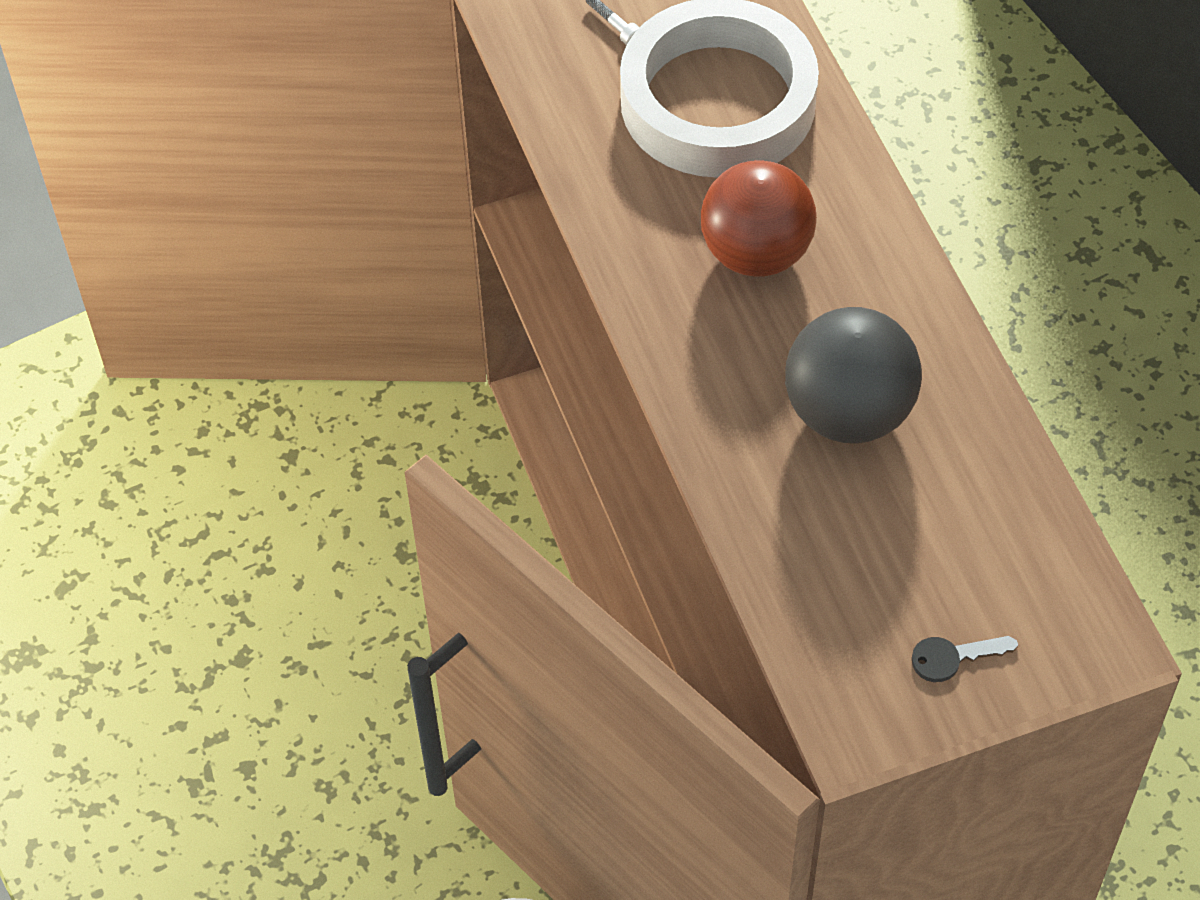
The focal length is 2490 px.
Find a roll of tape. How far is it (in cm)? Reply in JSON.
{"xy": [724, 32], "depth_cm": 131.0}
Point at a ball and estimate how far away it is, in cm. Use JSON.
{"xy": [758, 218], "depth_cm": 119.3}
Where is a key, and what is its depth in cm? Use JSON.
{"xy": [951, 655], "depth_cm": 111.5}
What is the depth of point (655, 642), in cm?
154.6
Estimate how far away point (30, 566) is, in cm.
159.0
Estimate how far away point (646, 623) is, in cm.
155.4
